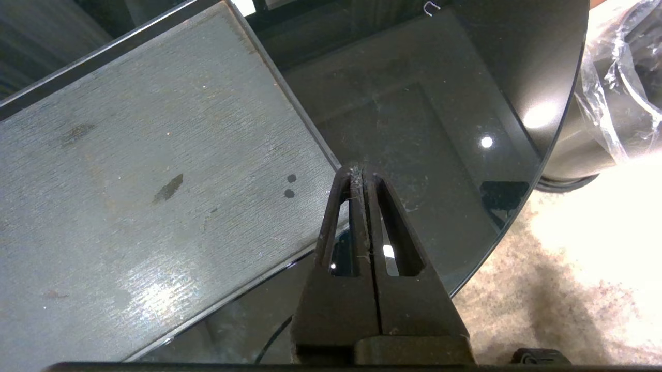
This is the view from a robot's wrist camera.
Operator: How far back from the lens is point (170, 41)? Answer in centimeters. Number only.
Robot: 28.7
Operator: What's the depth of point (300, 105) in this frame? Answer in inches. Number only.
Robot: 10.5
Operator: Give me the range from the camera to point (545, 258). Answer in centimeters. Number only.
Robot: 67.7
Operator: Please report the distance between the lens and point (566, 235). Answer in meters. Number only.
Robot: 0.684
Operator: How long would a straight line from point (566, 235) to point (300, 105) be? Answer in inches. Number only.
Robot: 26.5
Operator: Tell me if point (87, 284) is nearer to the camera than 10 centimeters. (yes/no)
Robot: no
